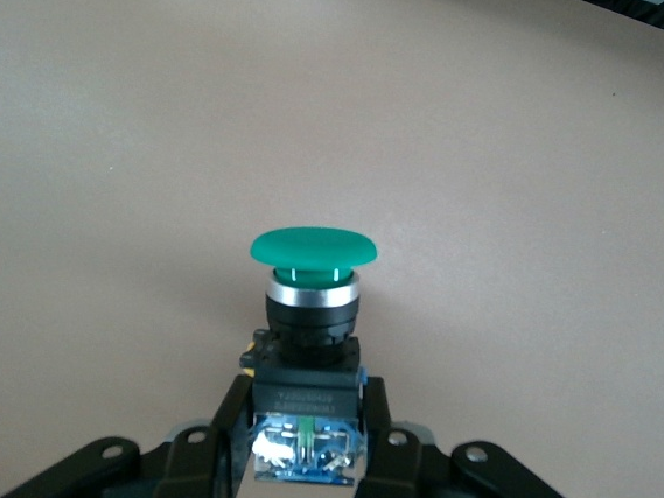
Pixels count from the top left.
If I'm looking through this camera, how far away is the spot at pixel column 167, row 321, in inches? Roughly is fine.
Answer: 14
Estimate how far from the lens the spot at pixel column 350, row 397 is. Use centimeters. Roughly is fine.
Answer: 14
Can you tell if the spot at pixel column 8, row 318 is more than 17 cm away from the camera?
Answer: yes
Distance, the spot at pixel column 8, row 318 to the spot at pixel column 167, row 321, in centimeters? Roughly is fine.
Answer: 13
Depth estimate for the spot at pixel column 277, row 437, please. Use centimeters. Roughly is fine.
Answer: 15
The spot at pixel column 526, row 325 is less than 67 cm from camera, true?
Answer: yes
